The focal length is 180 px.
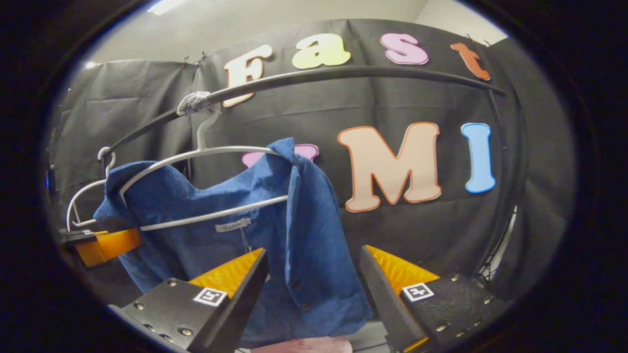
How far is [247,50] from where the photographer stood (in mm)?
635

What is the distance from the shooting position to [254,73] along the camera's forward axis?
63.1 centimetres

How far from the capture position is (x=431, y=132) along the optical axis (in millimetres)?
492

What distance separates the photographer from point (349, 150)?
559 mm

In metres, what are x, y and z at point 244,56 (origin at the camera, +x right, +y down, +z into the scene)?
(-0.345, -0.680, 0.639)

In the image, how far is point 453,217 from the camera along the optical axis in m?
0.50

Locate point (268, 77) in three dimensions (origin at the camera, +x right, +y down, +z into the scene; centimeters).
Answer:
(-5.4, -13.4, 17.7)

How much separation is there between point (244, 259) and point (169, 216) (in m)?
0.16

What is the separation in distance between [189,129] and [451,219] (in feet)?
4.10

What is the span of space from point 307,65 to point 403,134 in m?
0.48

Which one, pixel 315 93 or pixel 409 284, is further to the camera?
pixel 315 93

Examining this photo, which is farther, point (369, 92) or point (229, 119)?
point (229, 119)

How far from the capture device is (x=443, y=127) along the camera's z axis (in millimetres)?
482

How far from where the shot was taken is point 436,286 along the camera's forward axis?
0.06 metres

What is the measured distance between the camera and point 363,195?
1.858 feet

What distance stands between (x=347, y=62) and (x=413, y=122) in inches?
14.27
